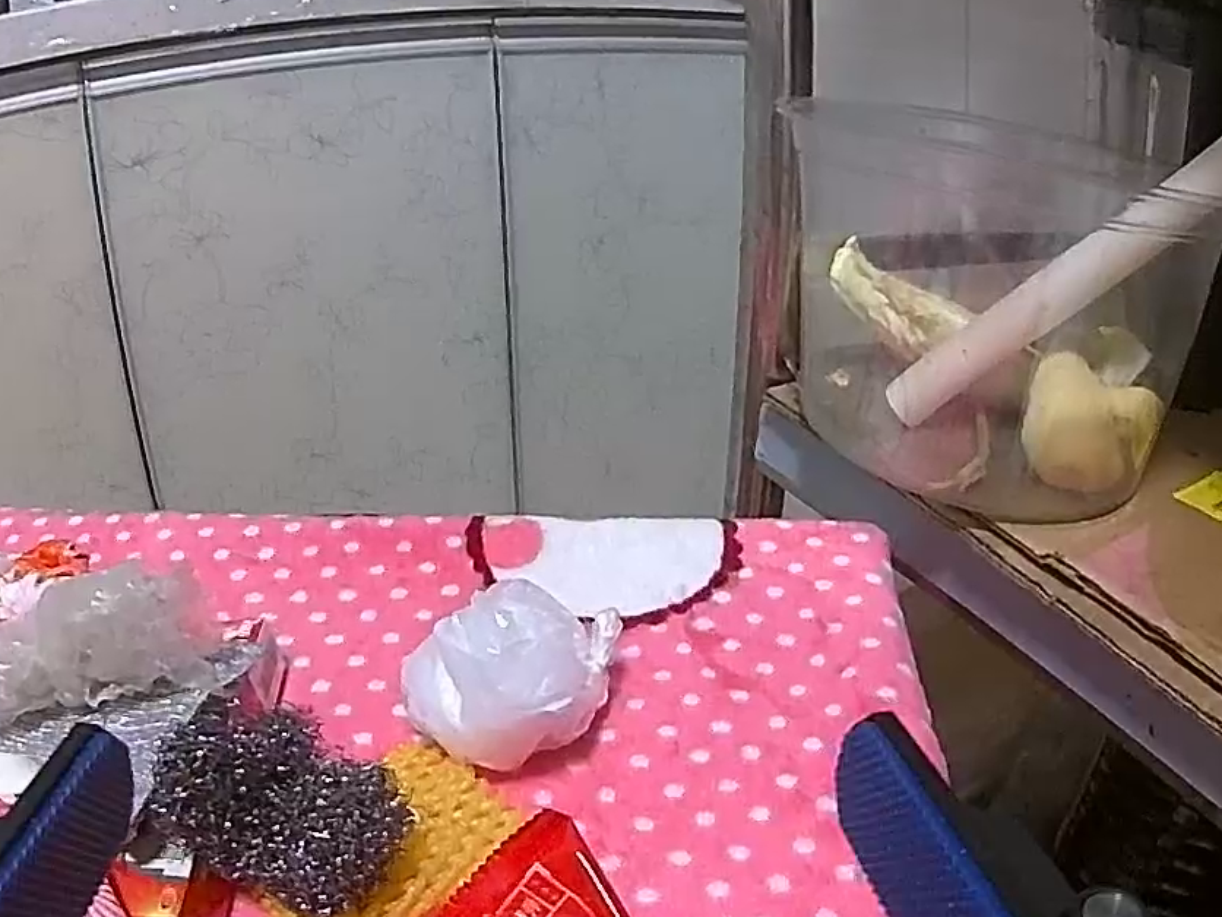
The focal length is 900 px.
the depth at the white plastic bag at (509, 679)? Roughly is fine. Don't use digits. twenty-seven centimetres
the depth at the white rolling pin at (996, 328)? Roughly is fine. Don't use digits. thirty-seven centimetres
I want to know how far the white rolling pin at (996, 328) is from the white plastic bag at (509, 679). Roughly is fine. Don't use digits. twenty-nine centimetres
